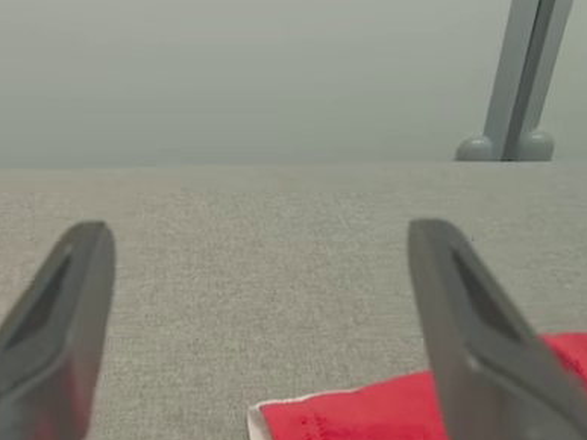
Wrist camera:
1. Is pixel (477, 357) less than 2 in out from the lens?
no
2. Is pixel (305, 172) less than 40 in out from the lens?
yes
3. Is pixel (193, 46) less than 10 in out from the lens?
no
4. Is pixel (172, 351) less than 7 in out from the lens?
no
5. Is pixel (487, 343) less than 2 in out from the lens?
no
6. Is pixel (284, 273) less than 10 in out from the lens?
no
